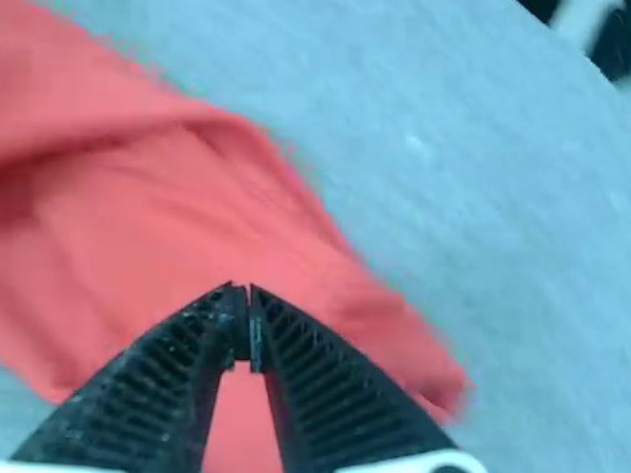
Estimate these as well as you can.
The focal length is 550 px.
The camera sees the point at x=299, y=71 at a depth of 28 cm.
The depth at the point at x=450, y=292 is 29 cm.
Between the point at x=77, y=431 and the point at x=576, y=288, the lens is nearest to the point at x=77, y=431.
The image puts the point at x=550, y=194 at a depth of 31 cm.
The distance separating the point at x=550, y=194 and the point at x=450, y=292 is roughly 8 cm.
